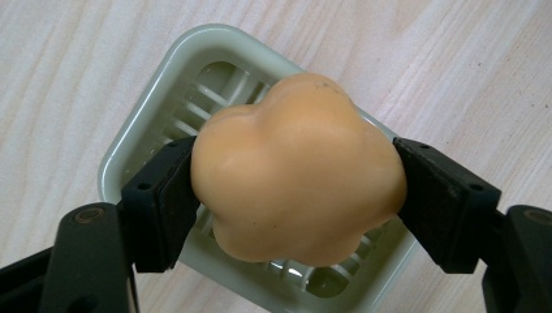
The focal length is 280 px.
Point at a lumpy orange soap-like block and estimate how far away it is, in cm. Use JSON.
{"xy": [300, 179], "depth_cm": 7.2}
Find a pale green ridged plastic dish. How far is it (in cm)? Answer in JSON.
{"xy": [219, 71], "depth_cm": 11.4}
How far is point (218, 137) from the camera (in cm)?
7.8
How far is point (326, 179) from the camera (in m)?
0.072
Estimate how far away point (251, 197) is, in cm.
7.3
